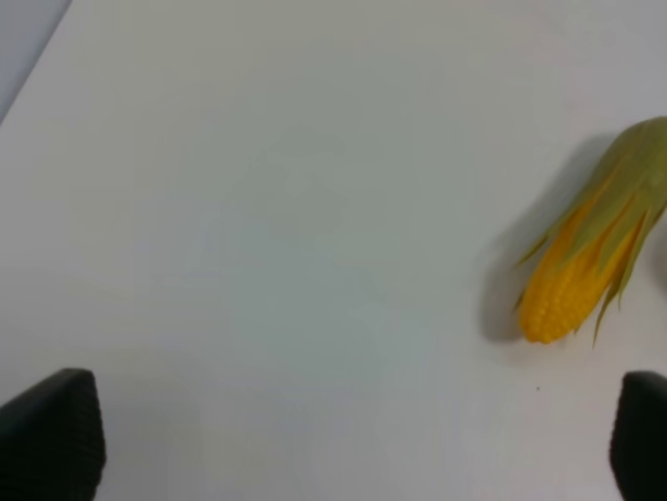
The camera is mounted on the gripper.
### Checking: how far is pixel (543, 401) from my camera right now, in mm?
364 millimetres

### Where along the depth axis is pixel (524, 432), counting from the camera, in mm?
355 millimetres

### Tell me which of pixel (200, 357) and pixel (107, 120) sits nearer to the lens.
Pixel (200, 357)

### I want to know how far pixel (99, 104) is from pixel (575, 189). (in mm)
343 millimetres

